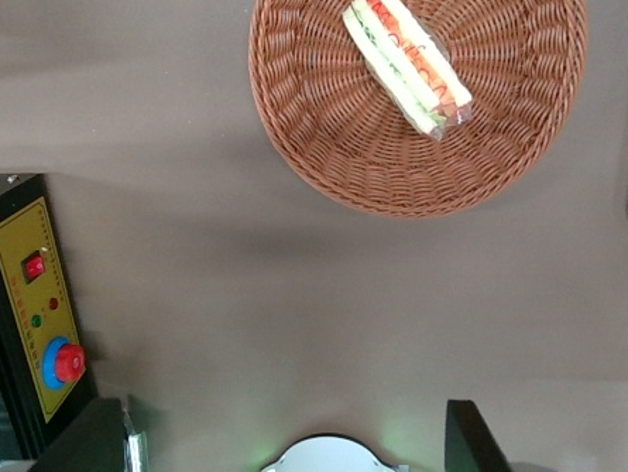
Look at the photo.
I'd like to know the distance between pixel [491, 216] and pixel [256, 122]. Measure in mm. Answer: ~269 mm
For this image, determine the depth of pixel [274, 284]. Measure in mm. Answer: ~640 mm
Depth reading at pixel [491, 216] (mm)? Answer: ~584 mm
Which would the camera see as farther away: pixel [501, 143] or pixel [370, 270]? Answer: Pixel [370, 270]
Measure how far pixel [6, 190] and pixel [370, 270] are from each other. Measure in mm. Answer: ~385 mm
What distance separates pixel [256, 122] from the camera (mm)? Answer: ~564 mm
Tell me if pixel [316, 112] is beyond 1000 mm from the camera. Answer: No
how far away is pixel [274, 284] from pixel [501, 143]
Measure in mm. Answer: ~294 mm
